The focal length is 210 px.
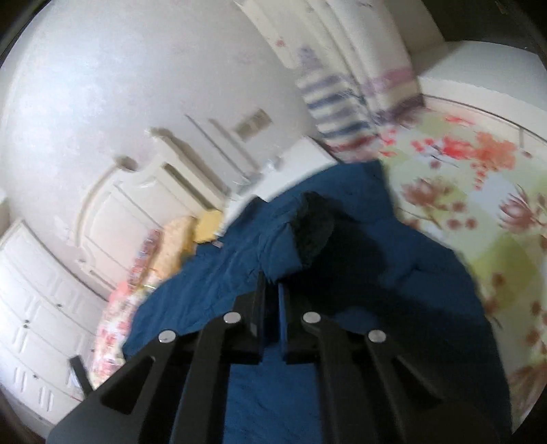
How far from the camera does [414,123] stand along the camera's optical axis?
26.7 centimetres

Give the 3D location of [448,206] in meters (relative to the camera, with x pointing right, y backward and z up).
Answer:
(0.178, -0.159, 0.019)

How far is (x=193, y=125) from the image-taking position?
0.902m

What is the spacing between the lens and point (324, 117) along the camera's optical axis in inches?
25.69

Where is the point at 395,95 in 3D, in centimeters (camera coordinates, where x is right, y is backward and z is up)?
(20.5, -25.9, 21.6)

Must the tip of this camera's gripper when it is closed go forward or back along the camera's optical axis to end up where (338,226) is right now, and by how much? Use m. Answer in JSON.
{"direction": "forward", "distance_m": 0.060}

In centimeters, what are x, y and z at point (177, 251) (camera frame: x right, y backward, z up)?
(-44.7, -91.3, -12.6)

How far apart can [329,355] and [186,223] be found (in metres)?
1.129

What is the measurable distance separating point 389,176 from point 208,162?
95.5 centimetres

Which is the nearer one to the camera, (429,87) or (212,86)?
(429,87)

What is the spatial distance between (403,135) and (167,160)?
3.290ft

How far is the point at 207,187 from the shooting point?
104.0 centimetres

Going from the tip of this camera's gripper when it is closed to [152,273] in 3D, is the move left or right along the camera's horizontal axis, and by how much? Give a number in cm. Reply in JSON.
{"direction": "left", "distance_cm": 57.6}

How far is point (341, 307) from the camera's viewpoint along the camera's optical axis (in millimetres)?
137

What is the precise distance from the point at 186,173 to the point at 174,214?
0.290m

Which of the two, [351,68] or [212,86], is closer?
[351,68]

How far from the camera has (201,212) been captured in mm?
1141

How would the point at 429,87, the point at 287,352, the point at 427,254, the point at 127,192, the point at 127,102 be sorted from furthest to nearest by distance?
the point at 127,192, the point at 127,102, the point at 429,87, the point at 427,254, the point at 287,352

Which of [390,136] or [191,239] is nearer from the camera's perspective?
[390,136]

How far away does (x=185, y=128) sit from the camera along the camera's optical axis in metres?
0.905

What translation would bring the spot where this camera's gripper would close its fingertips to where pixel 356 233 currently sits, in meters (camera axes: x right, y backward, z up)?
(0.072, -0.047, 0.029)

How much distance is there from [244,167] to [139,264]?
73.7 centimetres

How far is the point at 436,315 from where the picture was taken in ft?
0.315

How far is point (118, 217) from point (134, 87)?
807mm

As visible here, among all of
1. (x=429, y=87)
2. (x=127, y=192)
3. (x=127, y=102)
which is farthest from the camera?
(x=127, y=192)

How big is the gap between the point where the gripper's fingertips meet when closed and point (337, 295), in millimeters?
51

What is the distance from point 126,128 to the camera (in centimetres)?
84.6
